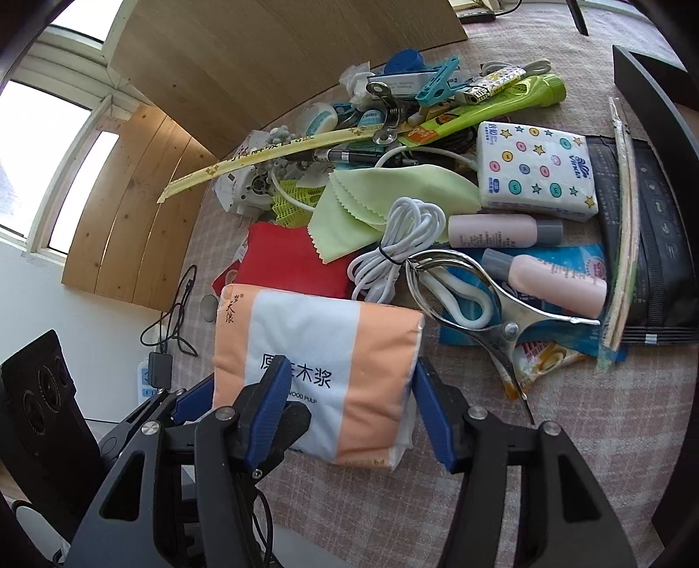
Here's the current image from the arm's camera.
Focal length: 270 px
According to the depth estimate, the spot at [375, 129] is 18.7 cm from the camera.
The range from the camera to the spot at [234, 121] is 40.5 cm.
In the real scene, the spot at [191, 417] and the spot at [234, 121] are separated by 50.1 cm, point to point.
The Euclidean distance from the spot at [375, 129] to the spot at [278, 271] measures 13.4 cm.
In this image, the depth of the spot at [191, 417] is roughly 13.6 cm.
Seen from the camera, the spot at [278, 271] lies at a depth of 18.3 cm.
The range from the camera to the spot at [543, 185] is 10.9 cm.
